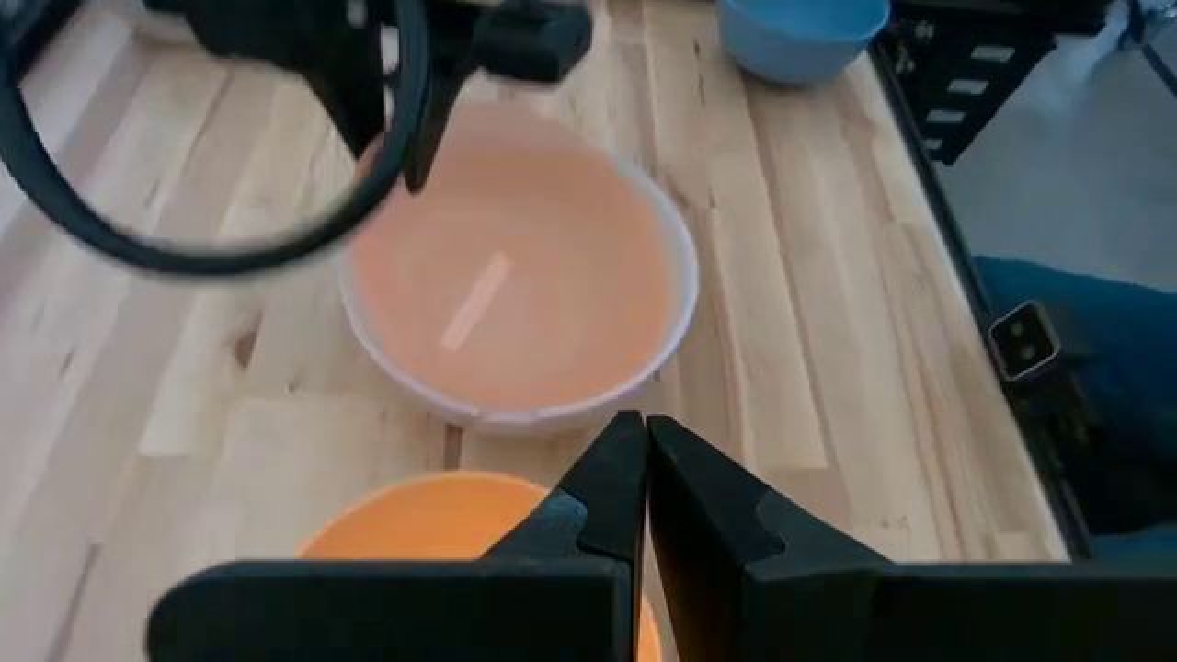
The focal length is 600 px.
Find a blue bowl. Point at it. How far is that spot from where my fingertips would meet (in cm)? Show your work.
Where the fingertips would meet: pixel (648, 441), depth ≈ 11.0 cm
Blue bowl: pixel (795, 39), depth ≈ 48.7 cm
Ahead = object depth - fingertip depth = 48.7 - 11.0 = 37.7 cm
Right of the fingertips ≈ 15.6 cm
Down from the fingertips ≈ -26.5 cm
Total distance = √(ahead² + right² + down²) = √(37.7² + 15.6² + (-26.5)²) = 48.7 cm
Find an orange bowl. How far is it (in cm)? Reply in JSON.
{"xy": [434, 517], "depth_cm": 28.6}
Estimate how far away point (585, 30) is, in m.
0.24
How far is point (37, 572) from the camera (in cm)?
29.1
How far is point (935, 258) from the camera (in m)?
0.47
